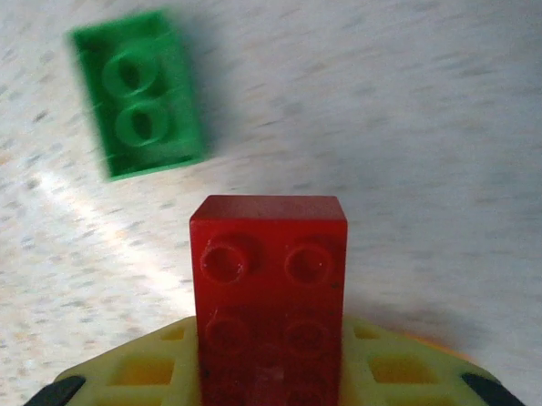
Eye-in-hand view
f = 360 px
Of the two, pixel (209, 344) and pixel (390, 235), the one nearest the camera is pixel (209, 344).
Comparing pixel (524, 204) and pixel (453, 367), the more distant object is pixel (524, 204).
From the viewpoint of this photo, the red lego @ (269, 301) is 7.3 cm away.
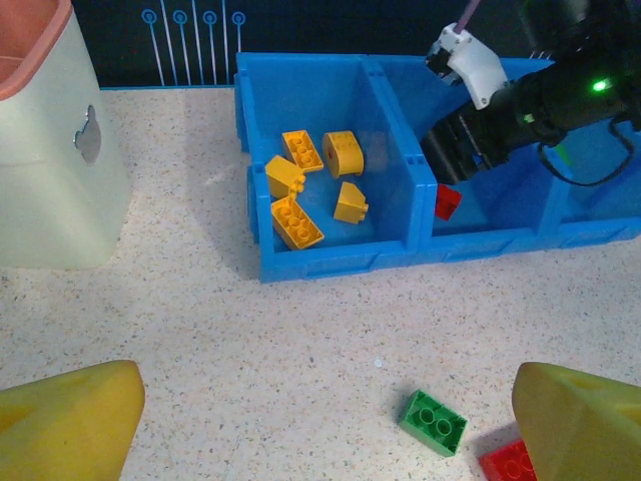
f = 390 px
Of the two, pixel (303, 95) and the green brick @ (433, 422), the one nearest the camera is the green brick @ (433, 422).
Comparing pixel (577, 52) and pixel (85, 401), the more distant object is pixel (577, 52).
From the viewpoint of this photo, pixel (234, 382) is 34.1 cm away.
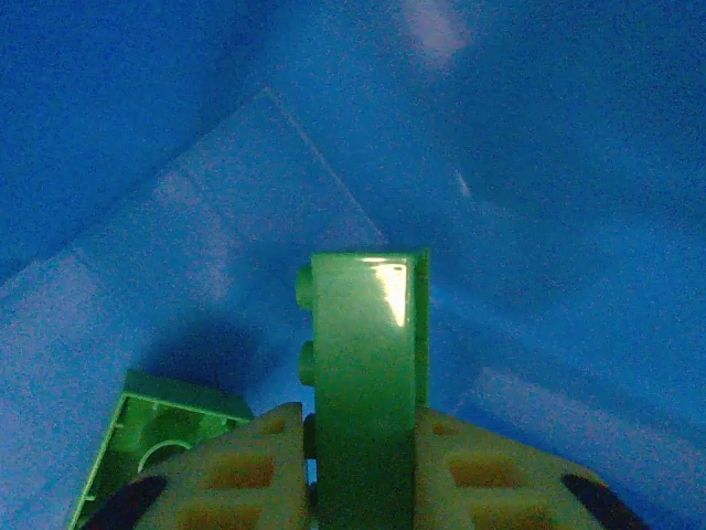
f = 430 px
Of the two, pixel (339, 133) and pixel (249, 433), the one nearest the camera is pixel (249, 433).
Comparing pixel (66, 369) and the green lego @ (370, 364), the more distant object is pixel (66, 369).
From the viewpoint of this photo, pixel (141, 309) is 11.5 cm away.
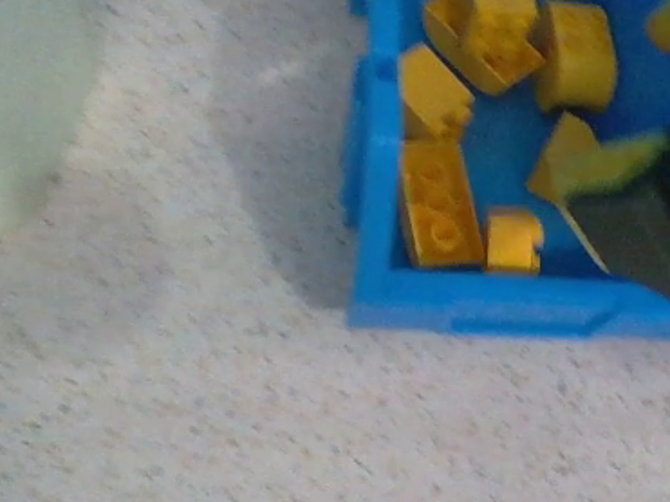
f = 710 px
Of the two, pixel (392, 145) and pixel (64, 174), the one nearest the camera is pixel (392, 145).
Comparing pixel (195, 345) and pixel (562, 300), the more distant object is pixel (195, 345).
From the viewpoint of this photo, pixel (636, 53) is 34.5 cm away.
